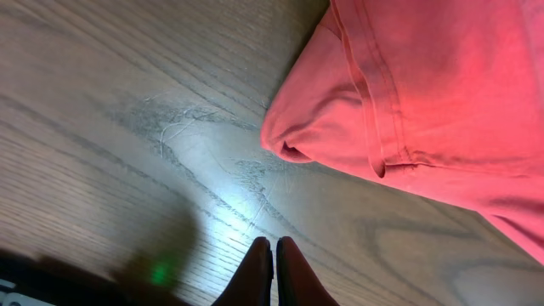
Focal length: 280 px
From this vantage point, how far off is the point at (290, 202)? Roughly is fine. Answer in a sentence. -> Seen from the camera, the point at (290, 202) lies at a depth of 23cm.
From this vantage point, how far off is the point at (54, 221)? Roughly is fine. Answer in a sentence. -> Seen from the camera, the point at (54, 221) lies at a depth of 23cm.
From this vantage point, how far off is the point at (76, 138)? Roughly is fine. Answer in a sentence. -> Seen from the camera, the point at (76, 138) lies at a depth of 21cm.
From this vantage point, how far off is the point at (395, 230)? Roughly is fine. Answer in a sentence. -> Seen from the camera, the point at (395, 230) lies at a depth of 24cm.
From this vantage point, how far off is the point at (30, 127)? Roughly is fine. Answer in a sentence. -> Seen from the camera, the point at (30, 127) lies at a depth of 21cm.
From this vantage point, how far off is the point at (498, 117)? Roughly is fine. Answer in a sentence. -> Seen from the camera, the point at (498, 117) lies at a depth of 20cm.
